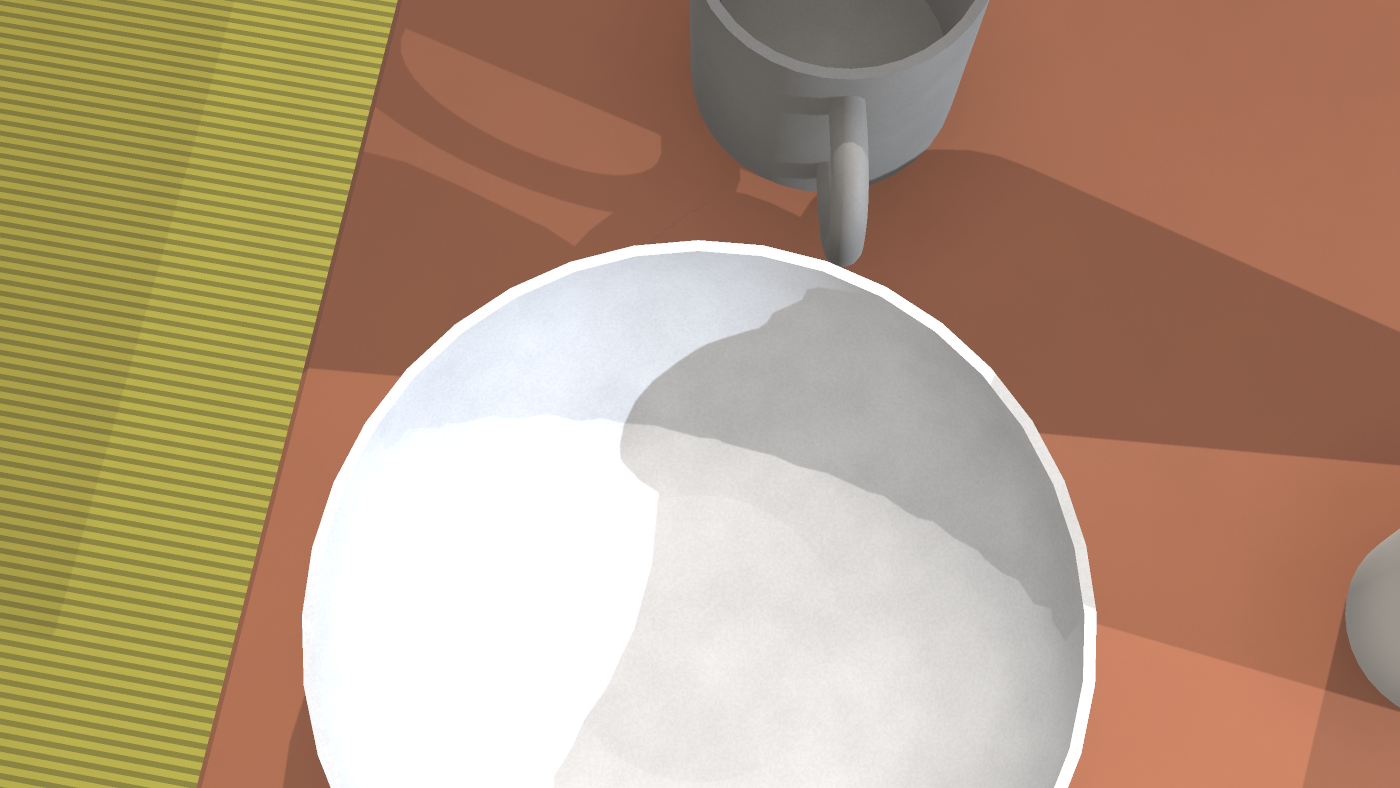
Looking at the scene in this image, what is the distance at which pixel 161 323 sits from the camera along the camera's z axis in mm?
1305

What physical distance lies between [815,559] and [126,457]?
97.8cm

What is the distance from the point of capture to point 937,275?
46.2 centimetres

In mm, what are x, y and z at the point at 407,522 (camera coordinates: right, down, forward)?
(-78, 34, 417)

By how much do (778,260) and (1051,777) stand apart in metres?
0.15

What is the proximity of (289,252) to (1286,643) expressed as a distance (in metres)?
1.04

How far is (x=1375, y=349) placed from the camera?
456 mm

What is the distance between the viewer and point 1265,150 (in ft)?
1.55

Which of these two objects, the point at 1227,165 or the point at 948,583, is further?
the point at 1227,165

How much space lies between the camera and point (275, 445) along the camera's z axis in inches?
50.34

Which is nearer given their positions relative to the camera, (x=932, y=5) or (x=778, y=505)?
(x=778, y=505)

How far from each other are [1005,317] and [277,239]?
980 mm

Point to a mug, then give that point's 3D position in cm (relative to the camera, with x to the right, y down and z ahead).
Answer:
(806, 100), at (2.8, -7.7, 41.0)

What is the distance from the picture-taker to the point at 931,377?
416 millimetres

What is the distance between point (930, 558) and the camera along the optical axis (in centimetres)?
42.8

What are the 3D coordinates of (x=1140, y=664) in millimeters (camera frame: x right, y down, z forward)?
(122, 75, 433)

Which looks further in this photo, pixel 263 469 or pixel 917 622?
pixel 263 469

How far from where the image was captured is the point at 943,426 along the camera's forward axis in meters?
0.42
